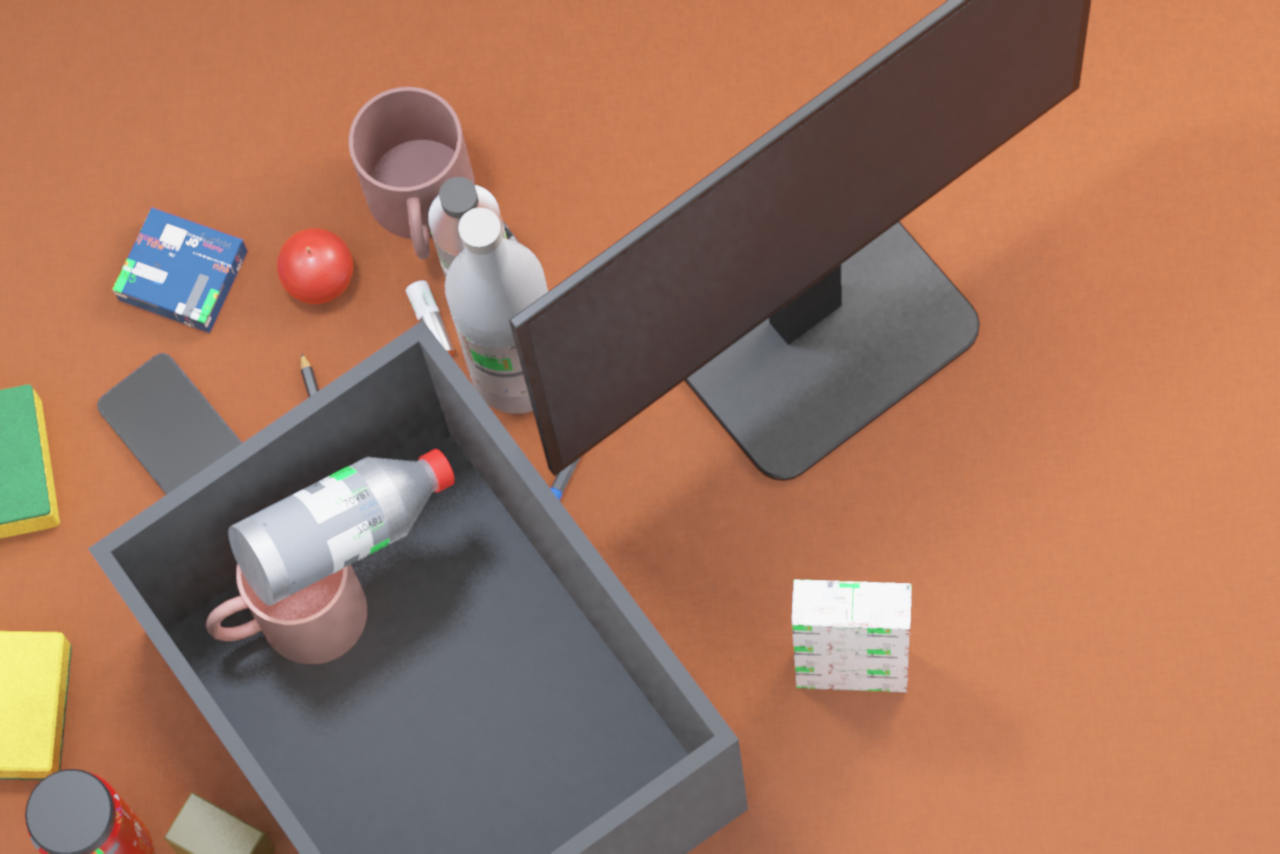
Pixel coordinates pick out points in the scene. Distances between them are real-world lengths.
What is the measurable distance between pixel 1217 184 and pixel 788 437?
1.349 feet

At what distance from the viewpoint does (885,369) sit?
9.304ft

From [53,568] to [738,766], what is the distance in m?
0.606

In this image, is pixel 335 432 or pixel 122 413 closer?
pixel 335 432

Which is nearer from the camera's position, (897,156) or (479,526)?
(897,156)

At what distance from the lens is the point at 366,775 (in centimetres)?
275.9

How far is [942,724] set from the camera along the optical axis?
9.015ft

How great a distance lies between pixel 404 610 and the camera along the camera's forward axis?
2801 mm

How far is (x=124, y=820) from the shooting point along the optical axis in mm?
2637

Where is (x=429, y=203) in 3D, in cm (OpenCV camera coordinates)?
(-16.9, -17.9, 284.4)

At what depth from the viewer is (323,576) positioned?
265.5cm

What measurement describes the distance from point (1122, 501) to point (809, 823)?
358 millimetres

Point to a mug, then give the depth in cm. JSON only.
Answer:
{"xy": [407, 159], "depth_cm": 292.8}

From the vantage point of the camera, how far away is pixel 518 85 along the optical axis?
2.948m

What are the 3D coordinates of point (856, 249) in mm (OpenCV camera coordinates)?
(167, -137, 2734)

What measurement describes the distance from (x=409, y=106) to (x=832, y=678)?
58.0 centimetres

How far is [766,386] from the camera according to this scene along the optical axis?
2837mm
